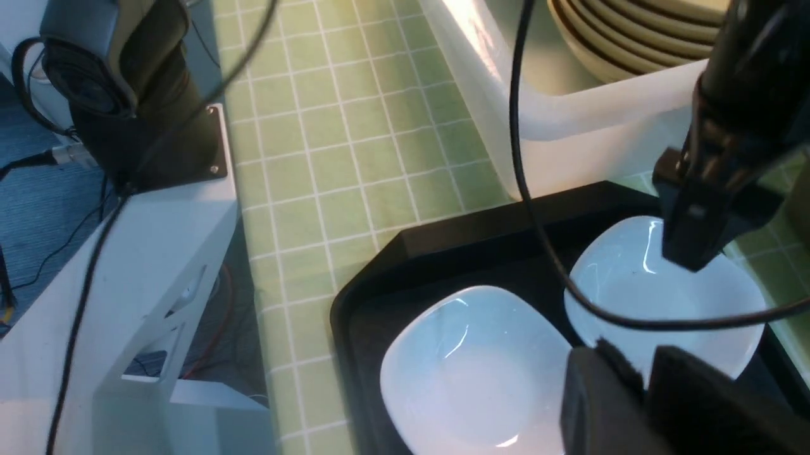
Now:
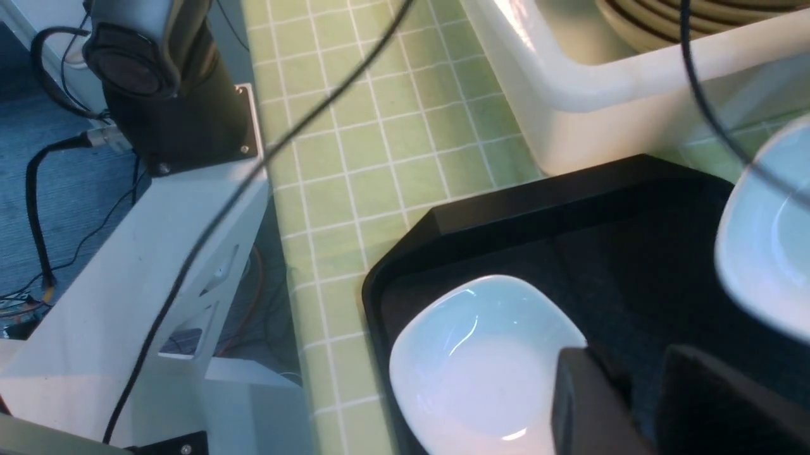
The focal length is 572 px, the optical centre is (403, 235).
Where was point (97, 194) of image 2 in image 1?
[63, 211]
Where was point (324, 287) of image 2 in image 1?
[292, 309]
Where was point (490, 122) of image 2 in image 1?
[459, 146]
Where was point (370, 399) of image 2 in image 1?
[337, 423]
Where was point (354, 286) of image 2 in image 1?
[322, 309]
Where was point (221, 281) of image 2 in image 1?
[188, 302]
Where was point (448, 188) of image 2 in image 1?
[418, 211]
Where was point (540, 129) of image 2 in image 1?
[507, 155]
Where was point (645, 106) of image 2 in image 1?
[607, 135]
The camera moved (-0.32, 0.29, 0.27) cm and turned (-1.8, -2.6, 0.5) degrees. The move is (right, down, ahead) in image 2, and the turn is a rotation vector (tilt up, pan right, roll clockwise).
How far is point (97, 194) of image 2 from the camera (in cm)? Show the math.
Match in image 1: (63, 211)
Lens distortion: small
With the camera's turn undone = (63, 211) rotated by (1.8, 2.6, -0.5) degrees = (96, 197)
Shift in y = 197 - 194 = 3 px, too small to triangulate
Estimated depth ~ 128.8 cm
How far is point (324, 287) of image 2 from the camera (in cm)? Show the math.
Match in image 1: (292, 309)
Lens distortion: small
With the camera's turn undone = (292, 309) rotated by (1.8, 2.6, -0.5) degrees = (320, 291)
Shift in x = 320 - 324 = -4 px, too small to triangulate
Estimated depth ~ 40.2 cm
